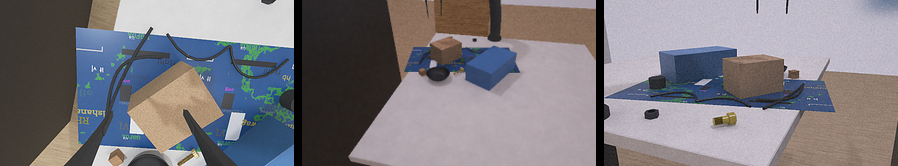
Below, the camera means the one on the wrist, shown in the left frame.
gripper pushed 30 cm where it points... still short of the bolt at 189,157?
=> no
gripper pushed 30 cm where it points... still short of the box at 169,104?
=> no
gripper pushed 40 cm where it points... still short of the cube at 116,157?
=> no
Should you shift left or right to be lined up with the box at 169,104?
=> right
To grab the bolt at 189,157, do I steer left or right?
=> right
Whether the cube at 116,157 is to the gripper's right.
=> no
